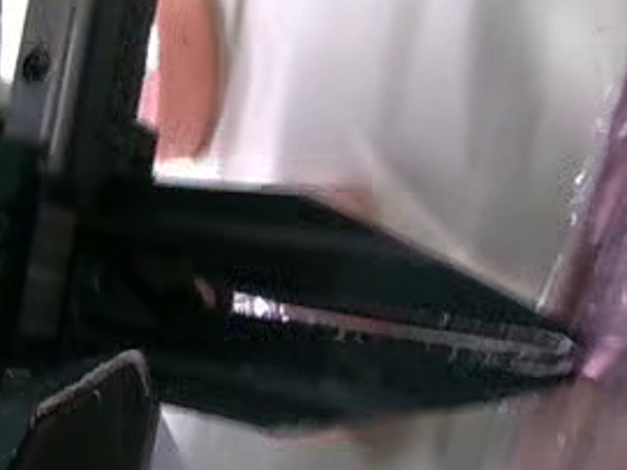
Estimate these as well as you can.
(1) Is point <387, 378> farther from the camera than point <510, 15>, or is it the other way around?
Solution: point <510, 15>
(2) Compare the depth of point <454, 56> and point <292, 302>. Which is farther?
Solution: point <454, 56>
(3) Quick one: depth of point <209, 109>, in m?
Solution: 0.260m
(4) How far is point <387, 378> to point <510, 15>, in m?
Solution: 0.060m
